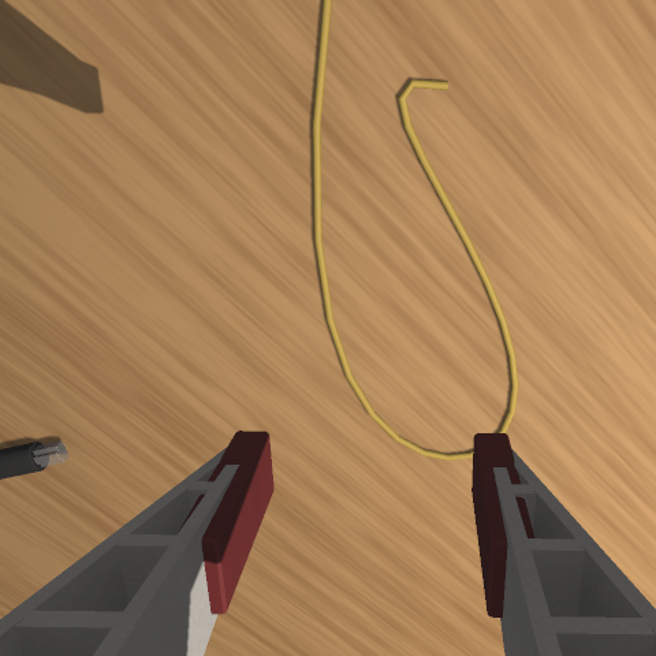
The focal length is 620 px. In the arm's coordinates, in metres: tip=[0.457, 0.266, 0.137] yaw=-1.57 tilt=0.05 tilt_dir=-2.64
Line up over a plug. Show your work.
Plug: pixel (22, 459)
Spot straight below the gripper: (392, 226)
Gap right in the image ≈ -0.217 m
Gap up in the image ≈ -0.134 m
Image right, in the arm's axes = (cos(yaw), sin(yaw)) = (cos(-1.57), sin(-1.57)) = (0.001, -1.000)
Image up, in the arm's axes = (-sin(yaw), cos(yaw)) = (1.000, 0.001)
Move = gap right × image right + gap up × image up = -0.217 × (0.001, -1.000) + (-0.134) × (1.000, 0.001) = (-0.134, 0.217) m
Goal = tip + move = (0.457, 0.266) + (-0.134, 0.217) = (0.323, 0.483) m
Length of the move = √((-0.134)² + 0.217²) = 0.255 m
Lined up to begin with (within 0.02 m)? 0.255 ≥ 0.02, so no
